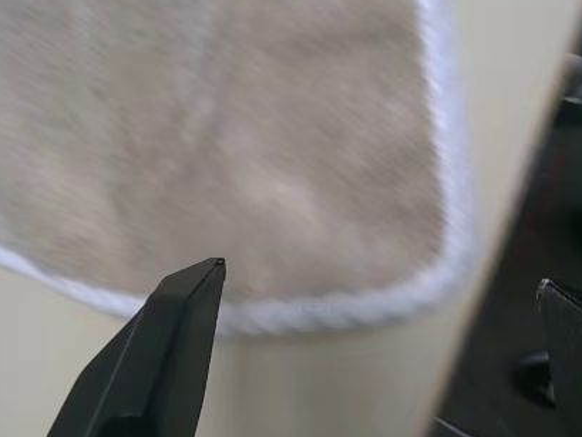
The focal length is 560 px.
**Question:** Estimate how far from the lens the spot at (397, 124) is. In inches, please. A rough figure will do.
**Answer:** 6 in.

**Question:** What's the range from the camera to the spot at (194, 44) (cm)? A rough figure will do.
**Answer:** 17 cm.

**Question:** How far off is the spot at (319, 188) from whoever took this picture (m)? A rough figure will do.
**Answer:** 0.17 m.

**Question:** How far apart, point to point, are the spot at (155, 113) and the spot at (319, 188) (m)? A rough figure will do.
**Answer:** 0.06 m.

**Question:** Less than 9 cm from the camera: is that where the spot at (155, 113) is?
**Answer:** Nope.

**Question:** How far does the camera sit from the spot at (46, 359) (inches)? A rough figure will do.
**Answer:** 8 in.

